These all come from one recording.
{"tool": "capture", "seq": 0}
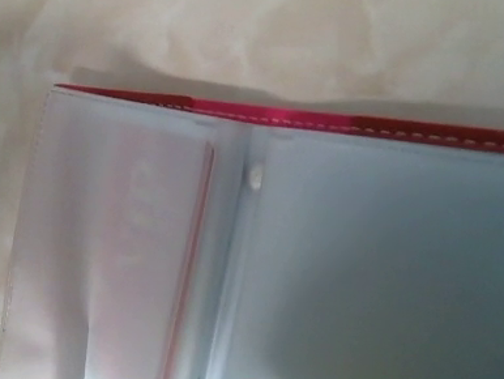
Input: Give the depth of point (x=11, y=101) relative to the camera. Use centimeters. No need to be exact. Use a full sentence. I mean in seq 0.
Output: The estimated depth of point (x=11, y=101) from the camera is 19 centimeters.
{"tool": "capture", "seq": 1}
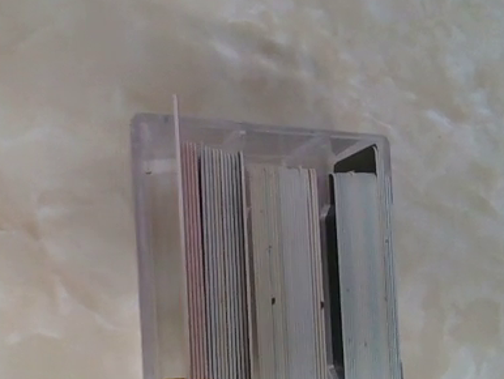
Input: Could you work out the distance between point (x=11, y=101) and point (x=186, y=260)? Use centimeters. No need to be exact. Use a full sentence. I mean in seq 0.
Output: The distance separating point (x=11, y=101) and point (x=186, y=260) is roughly 12 centimeters.
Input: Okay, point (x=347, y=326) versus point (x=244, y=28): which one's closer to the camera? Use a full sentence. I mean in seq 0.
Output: Of point (x=347, y=326) and point (x=244, y=28), nearest the camera position is point (x=347, y=326).
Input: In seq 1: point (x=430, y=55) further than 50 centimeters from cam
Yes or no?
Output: no
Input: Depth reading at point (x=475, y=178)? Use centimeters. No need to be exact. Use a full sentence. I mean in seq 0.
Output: Measured from the camera, point (x=475, y=178) is 9 centimeters away.
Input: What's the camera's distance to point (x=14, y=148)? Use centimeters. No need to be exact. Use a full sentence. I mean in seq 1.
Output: The distance between the camera and point (x=14, y=148) comes out to 17 centimeters.
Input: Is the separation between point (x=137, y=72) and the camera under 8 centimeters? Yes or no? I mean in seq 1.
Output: no
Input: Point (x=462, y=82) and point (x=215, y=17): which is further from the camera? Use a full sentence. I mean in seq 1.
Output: Checking point (x=462, y=82) against point (x=215, y=17), the farther from the camera turns out to be point (x=462, y=82).
